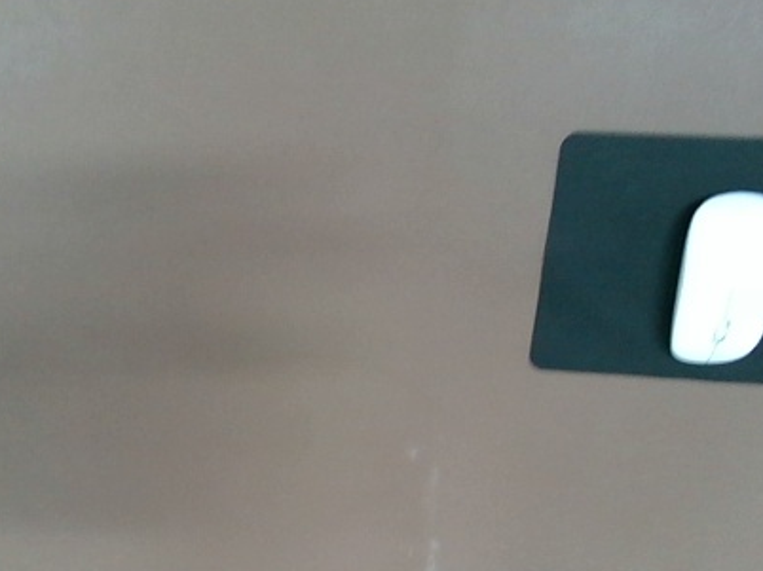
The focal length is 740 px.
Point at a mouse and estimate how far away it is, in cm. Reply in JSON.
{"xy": [727, 279], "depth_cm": 47.1}
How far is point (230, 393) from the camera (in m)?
0.569
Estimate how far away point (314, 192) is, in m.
0.495
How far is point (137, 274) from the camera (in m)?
0.537
